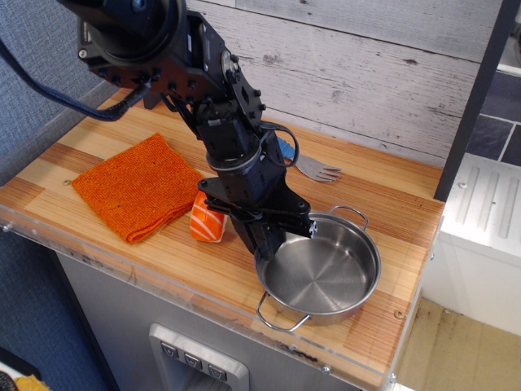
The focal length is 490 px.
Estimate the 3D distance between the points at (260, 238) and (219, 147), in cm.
8.9
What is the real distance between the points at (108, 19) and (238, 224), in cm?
21.6
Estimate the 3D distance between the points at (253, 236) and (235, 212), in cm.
3.1
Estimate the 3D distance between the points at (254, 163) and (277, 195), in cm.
3.4
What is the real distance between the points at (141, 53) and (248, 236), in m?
0.21
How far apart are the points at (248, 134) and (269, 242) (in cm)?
9.1
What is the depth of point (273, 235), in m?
0.39
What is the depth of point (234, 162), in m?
0.34
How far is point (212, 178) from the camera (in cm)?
40.6
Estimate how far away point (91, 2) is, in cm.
19.7
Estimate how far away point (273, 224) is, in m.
0.38
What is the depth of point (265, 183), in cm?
37.1
